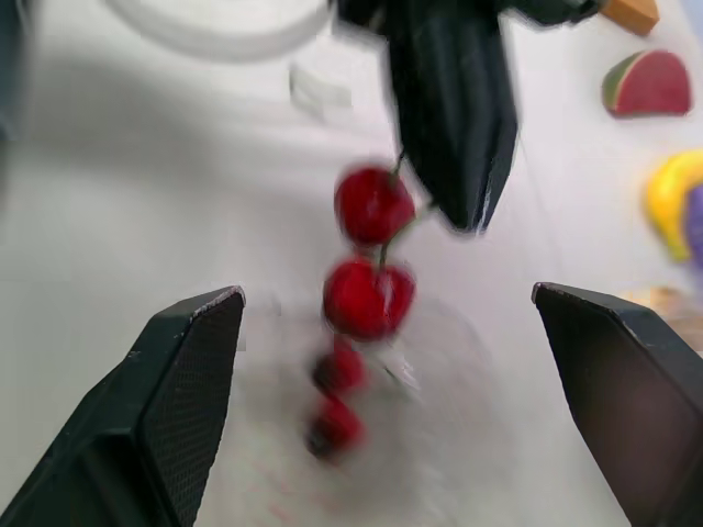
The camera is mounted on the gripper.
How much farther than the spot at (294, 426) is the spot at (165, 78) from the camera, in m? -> 0.059 m
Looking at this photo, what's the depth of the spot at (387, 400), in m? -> 0.270 m
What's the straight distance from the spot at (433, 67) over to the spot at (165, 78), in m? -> 0.267 m
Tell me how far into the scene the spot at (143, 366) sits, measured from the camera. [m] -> 0.064 m
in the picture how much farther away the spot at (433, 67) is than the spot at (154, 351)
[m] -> 0.037 m
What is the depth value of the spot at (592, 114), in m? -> 0.470 m
